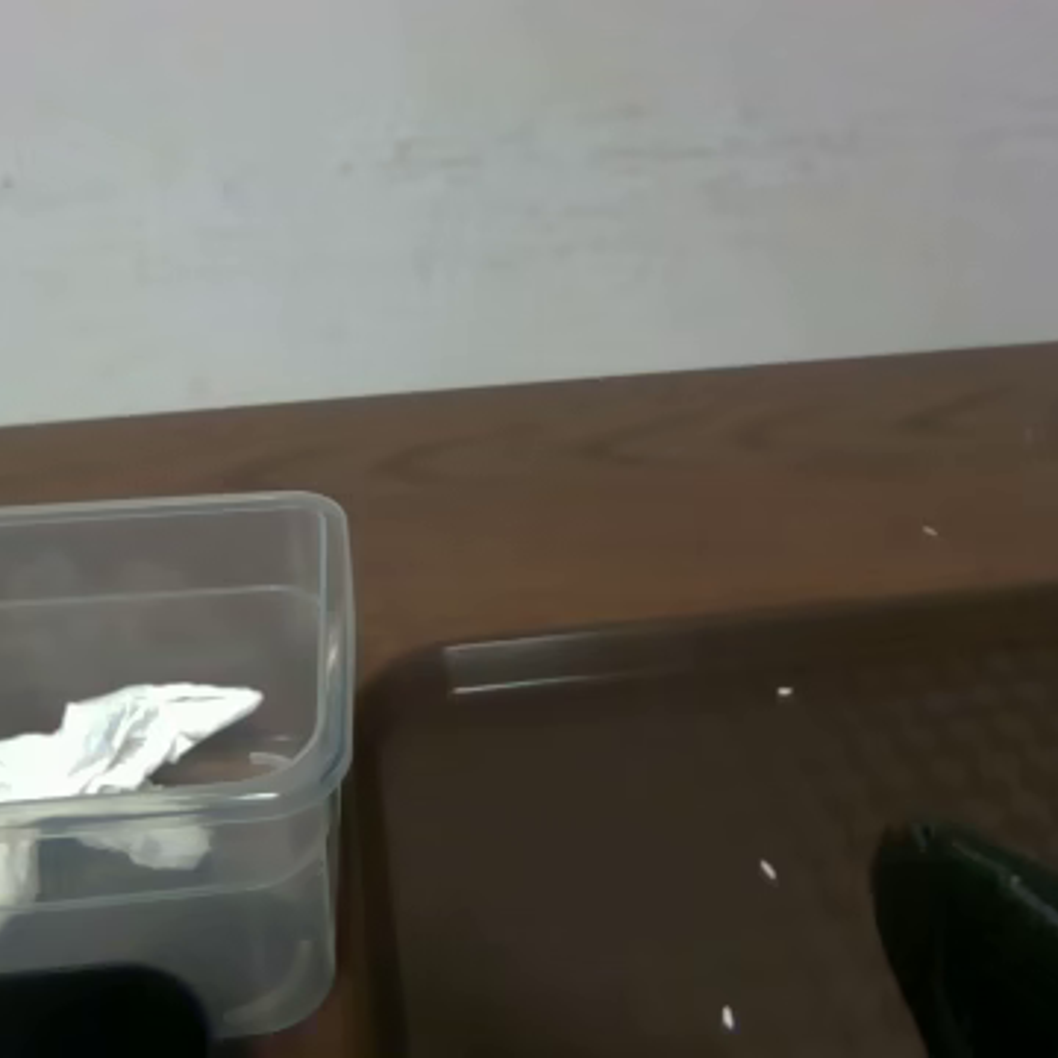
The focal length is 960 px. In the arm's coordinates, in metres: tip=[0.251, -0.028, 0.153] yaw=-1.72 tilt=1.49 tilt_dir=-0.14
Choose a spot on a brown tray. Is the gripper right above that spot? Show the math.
Brown tray: at (636, 783)
Where the gripper would land: below the picture
Offset right in the picture ~ 0.070 m
Offset up in the picture ~ 0.170 m
Picture right, in the arm's axes = (cos(yaw), sin(yaw)) = (cos(-1.72), sin(-1.72)) = (-0.149, -0.989)
Picture up, in the arm's axes = (-sin(yaw), cos(yaw)) = (0.989, -0.149)
Move = offset right * picture right + offset up * picture up = 0.070 * (-0.149, -0.989) + 0.170 * (0.989, -0.149) = (0.158, -0.095) m
New position = tip + move = (0.251, -0.028) + (0.158, -0.095) = (0.409, -0.123) m
Distance to move = sqrt(0.158**2 + (-0.095)**2) = 0.184 m
Lined up (within 0.02 m)? 0.184 >= 0.02, so no
